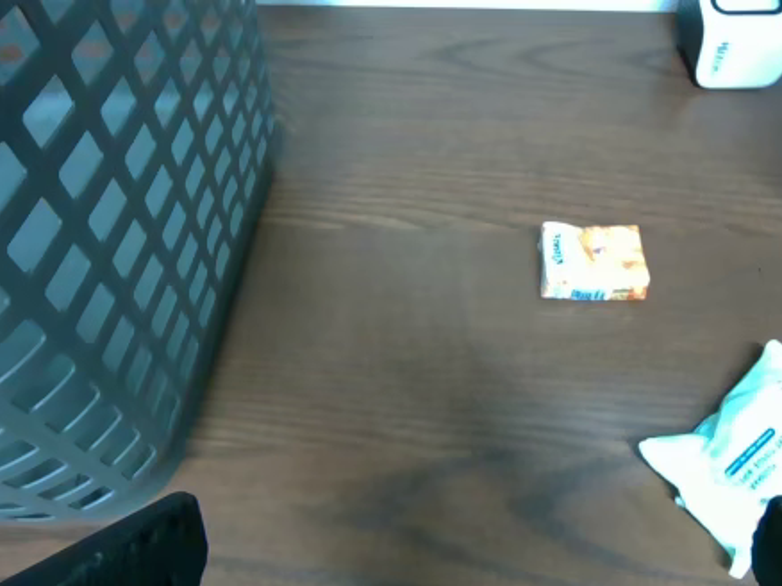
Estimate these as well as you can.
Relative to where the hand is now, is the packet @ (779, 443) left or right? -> The side of the gripper that the packet @ (779, 443) is on is the right.
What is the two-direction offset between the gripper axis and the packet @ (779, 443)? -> In the gripper's frame, pointing the fingers straight at the packet @ (779, 443) calls for a shift of 0.173 m to the right and 0.134 m down.
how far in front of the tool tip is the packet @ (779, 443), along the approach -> Ignoring sideways offset, the packet @ (779, 443) is ahead of the fingertips along the gripper's axis by 0.194 m.
